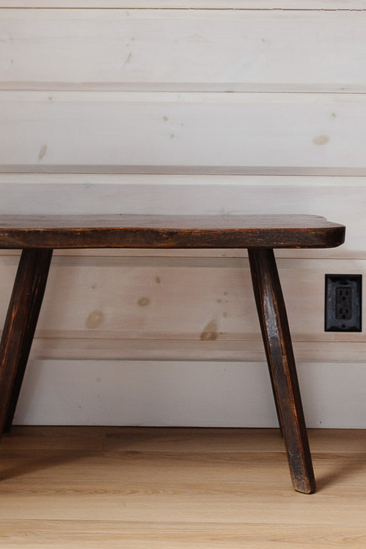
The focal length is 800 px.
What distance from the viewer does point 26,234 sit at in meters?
1.40

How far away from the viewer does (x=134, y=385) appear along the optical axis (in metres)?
1.82

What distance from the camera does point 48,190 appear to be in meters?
1.76

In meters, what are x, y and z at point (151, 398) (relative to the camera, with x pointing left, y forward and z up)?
(0.07, 1.83, -0.27)

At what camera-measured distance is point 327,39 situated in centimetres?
173

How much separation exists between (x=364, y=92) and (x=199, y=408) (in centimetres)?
79

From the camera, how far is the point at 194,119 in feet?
5.73

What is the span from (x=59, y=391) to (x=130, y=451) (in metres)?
0.23

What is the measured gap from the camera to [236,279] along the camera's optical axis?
180cm

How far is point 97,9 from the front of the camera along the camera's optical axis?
67.1 inches

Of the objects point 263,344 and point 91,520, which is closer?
point 91,520

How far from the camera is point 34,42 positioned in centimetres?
171

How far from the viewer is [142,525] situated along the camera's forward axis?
4.51ft

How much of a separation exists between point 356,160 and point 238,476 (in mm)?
707

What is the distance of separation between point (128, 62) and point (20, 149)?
0.31m

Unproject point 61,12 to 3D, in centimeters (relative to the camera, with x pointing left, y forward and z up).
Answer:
(27, 170, 58)

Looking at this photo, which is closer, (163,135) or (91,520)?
(91,520)

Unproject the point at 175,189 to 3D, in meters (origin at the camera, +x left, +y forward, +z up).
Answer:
(0.02, 1.77, 0.19)

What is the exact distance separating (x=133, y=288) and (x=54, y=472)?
429 millimetres

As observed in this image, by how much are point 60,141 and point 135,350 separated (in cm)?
49
